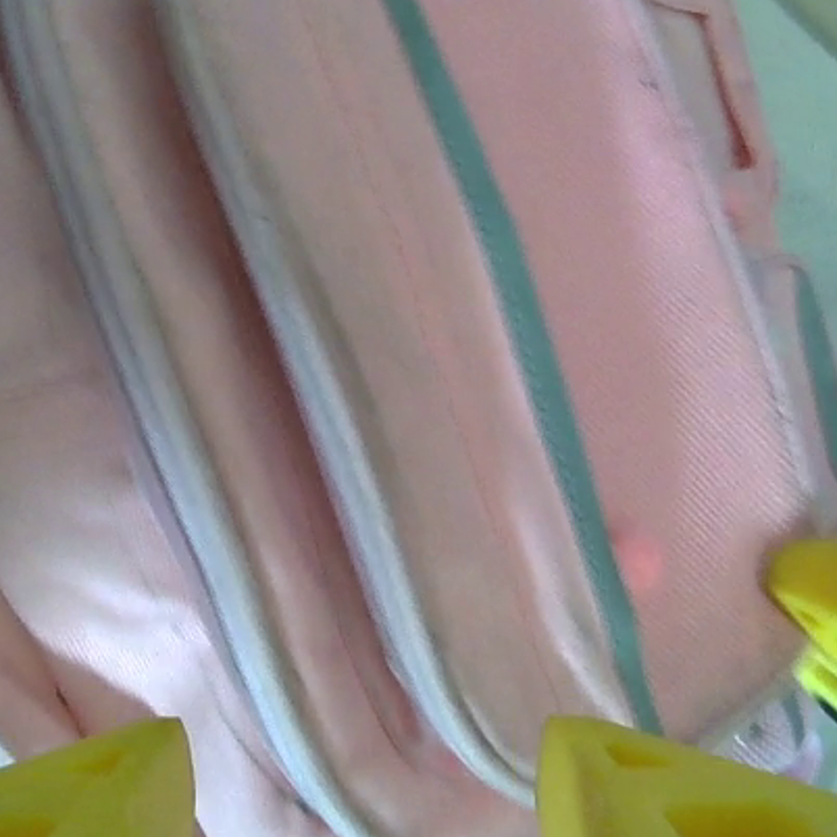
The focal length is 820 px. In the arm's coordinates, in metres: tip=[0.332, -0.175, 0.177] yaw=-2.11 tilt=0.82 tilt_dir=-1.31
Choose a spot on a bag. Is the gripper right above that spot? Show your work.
Bag: at (309, 332)
Where the gripper would land: (91, 665)
Offset right in the picture ~ 0.020 m
Offset up in the picture ~ 0.062 m
Picture right, in the arm's axes = (cos(yaw), sin(yaw)) = (cos(-2.11), sin(-2.11)) = (-0.513, -0.858)
Picture up, in the arm's axes = (-sin(yaw), cos(yaw)) = (0.858, -0.513)
Move = offset right * picture right + offset up * picture up = 0.020 * (-0.513, -0.858) + 0.062 * (0.858, -0.513) = (0.043, -0.049) m
New position = tip + move = (0.332, -0.175) + (0.043, -0.049) = (0.375, -0.224) m
Distance to move = sqrt(0.043**2 + (-0.049)**2) = 0.065 m
Lined up (within 0.02 m)? 0.065 >= 0.02, so no
